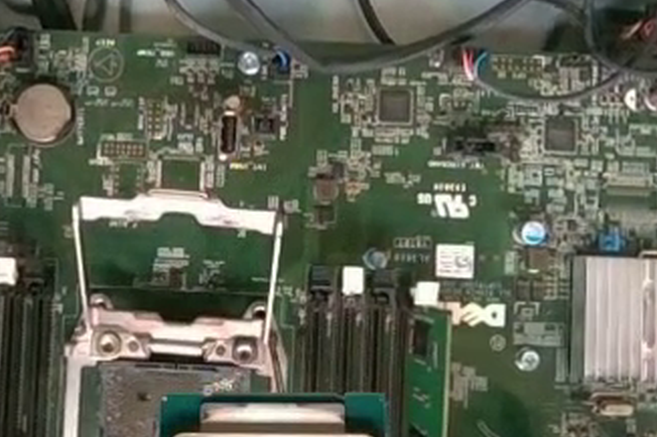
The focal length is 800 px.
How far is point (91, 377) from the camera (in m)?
0.275
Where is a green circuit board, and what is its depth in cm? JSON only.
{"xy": [404, 176], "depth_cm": 27.9}
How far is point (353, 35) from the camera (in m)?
0.294
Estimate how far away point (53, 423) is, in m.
0.275
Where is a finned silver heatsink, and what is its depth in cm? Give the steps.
Location: (641, 309)
Opposite edges: (642, 383), (645, 258)
Size in the image = sqrt((645 - 642)^2 + (383 - 258)^2) = 125 px
Real size: about 4.2 cm
Depth = focal length * real size / size in the image = 800 * 4.2 / 125 = 26.9 cm
